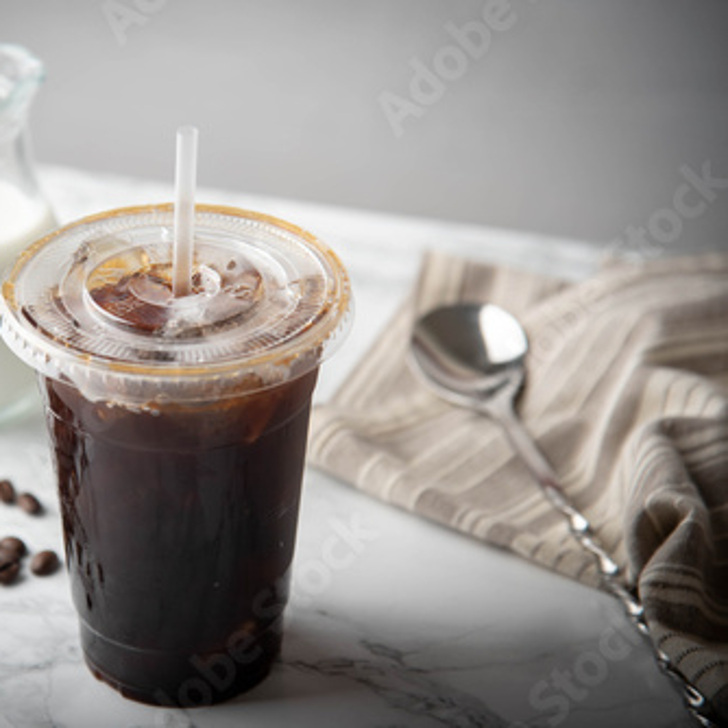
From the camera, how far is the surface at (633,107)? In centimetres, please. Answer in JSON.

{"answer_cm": 77.6}

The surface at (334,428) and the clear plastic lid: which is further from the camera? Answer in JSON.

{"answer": "surface at (334,428)"}

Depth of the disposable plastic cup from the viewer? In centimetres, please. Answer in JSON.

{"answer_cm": 48.4}

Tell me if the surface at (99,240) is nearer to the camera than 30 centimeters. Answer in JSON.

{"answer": false}

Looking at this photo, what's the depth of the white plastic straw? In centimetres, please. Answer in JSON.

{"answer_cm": 49.3}

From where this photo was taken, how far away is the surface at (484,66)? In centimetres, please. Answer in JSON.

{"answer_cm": 77.8}

